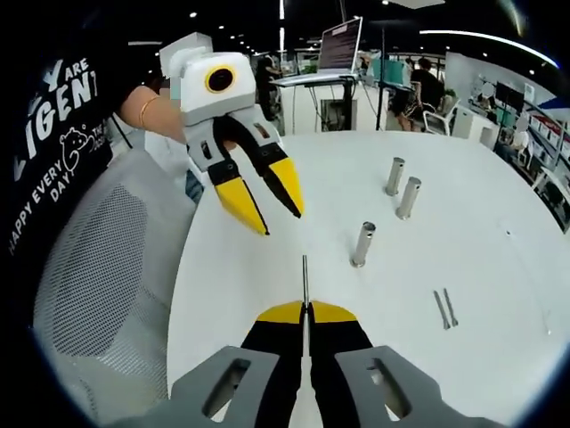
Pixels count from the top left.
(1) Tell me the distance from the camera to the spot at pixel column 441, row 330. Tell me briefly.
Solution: Somewhere near 0.132 meters.
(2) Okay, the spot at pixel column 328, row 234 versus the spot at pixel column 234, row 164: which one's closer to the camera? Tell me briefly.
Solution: The spot at pixel column 234, row 164, it seems.
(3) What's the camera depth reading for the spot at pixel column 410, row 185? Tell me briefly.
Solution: 0.219 meters, roughly.
